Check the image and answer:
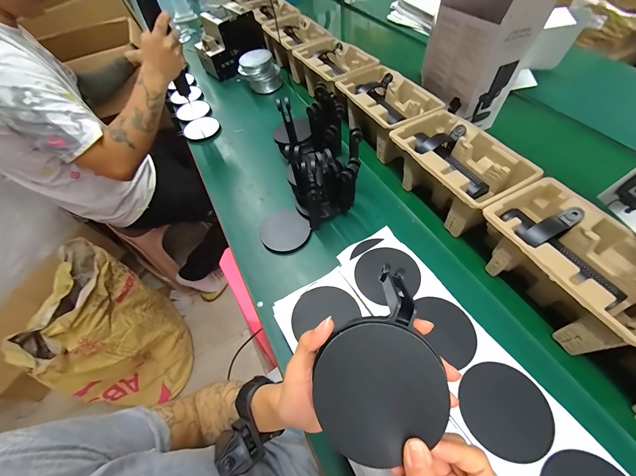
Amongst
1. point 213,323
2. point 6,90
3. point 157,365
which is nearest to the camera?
point 6,90

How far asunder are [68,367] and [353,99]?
989 mm

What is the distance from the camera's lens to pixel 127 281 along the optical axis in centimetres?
88.1

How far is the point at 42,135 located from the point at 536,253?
0.90 meters

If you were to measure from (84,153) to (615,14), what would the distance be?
2028 millimetres

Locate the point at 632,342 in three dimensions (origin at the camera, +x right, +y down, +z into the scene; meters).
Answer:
(0.341, 0.114, 0.292)

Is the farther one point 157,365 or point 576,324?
point 157,365

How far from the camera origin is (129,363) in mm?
851

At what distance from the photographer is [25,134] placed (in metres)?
0.56

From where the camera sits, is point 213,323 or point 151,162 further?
point 213,323

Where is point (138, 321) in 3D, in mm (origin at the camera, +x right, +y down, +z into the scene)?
(-590, 277, 886)

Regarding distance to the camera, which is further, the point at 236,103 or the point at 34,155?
the point at 236,103

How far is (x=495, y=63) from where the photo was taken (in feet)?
1.70

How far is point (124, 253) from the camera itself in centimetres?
112.4

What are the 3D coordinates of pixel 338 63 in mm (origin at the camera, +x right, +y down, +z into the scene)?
(56, -482, 744)

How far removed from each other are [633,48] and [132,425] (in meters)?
2.36

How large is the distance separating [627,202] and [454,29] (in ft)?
1.41

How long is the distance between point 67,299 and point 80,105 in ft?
1.83

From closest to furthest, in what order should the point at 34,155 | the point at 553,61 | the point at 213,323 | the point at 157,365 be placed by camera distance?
the point at 34,155, the point at 553,61, the point at 157,365, the point at 213,323

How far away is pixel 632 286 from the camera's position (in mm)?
350

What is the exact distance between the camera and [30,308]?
972 millimetres

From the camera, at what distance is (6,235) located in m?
0.90

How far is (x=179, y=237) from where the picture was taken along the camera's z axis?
1544 millimetres
